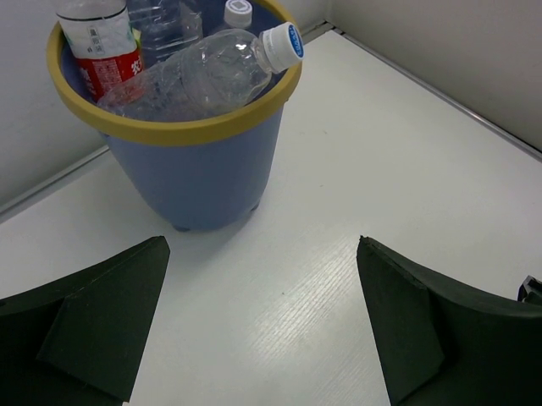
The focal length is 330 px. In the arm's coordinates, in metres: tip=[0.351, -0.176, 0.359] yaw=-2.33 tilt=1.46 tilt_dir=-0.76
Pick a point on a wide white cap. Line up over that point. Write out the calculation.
Wide white cap: at (283, 42)
Going straight down, the gripper lands at: (260, 362)
Offset right in the picture ≈ 0.015 m
Offset up in the picture ≈ 0.169 m
Picture right, in the arm's axes = (cos(yaw), sin(yaw)) = (cos(-2.33), sin(-2.33)) = (-0.688, -0.725)
Picture up, in the arm's axes = (-sin(yaw), cos(yaw)) = (0.725, -0.688)
Move = offset right × picture right + offset up × picture up = 0.015 × (-0.688, -0.725) + 0.169 × (0.725, -0.688) = (0.112, -0.127) m
Target = tip + move = (0.351, -0.176) + (0.112, -0.127) = (0.463, -0.303) m
Distance to move = √(0.112² + (-0.127)²) = 0.169 m
Lined up before moving (within 0.02 m)? 0.169 ≥ 0.02, so no
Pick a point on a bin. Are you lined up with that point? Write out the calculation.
Bin: at (200, 172)
Going straight down, the gripper lands at: (260, 362)
Offset right in the picture ≈ -0.065 m
Offset up in the picture ≈ 0.154 m
Picture right, in the arm's axes = (cos(yaw), sin(yaw)) = (cos(-2.33), sin(-2.33)) = (-0.688, -0.725)
Picture up, in the arm's axes = (-sin(yaw), cos(yaw)) = (0.725, -0.688)
Move = offset right × picture right + offset up × picture up = -0.065 × (-0.688, -0.725) + 0.154 × (0.725, -0.688) = (0.156, -0.059) m
Target = tip + move = (0.351, -0.176) + (0.156, -0.059) = (0.507, -0.235) m
Distance to move = √(0.156² + (-0.059)²) = 0.167 m
Lined up (within 0.02 m)? 0.167 ≥ 0.02, so no
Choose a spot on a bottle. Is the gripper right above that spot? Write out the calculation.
Bottle: at (215, 76)
Going straight down, the gripper lands at: (260, 362)
Offset right in the picture ≈ -0.039 m
Offset up in the picture ≈ 0.170 m
Picture right, in the arm's axes = (cos(yaw), sin(yaw)) = (cos(-2.33), sin(-2.33)) = (-0.688, -0.725)
Picture up, in the arm's axes = (-sin(yaw), cos(yaw)) = (0.725, -0.688)
Move = offset right × picture right + offset up × picture up = -0.039 × (-0.688, -0.725) + 0.170 × (0.725, -0.688) = (0.150, -0.089) m
Target = tip + move = (0.351, -0.176) + (0.150, -0.089) = (0.501, -0.265) m
Distance to move = √(0.150² + (-0.089)²) = 0.174 m
Lined up (within 0.02 m)? 0.174 ≥ 0.02, so no
